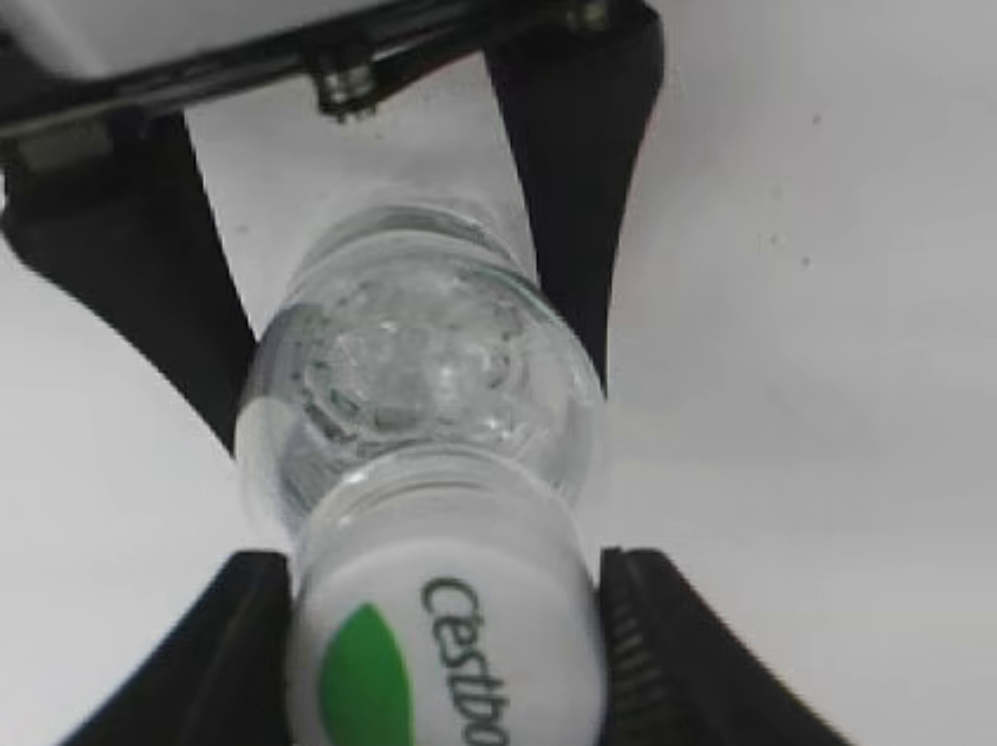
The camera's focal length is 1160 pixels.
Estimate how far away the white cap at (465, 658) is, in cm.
10.6
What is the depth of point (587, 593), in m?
0.109
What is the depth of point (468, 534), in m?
0.103
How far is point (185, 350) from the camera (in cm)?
18.4
